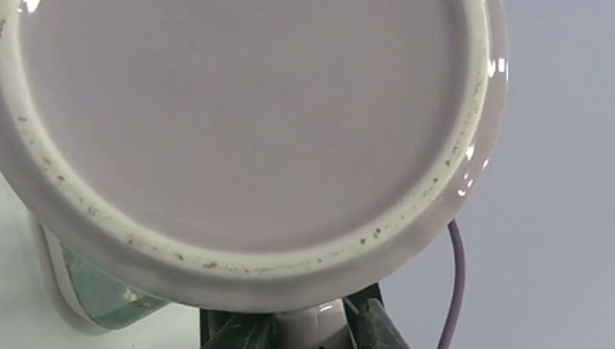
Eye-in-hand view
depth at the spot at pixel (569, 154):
70.9 centimeters
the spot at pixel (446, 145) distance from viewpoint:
11.4 centimeters
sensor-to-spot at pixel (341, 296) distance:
10.9 centimeters
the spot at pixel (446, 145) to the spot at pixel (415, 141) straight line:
0.6 centimeters
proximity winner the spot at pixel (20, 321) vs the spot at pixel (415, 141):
The spot at pixel (415, 141)
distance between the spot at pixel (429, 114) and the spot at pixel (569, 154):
65.9 centimeters
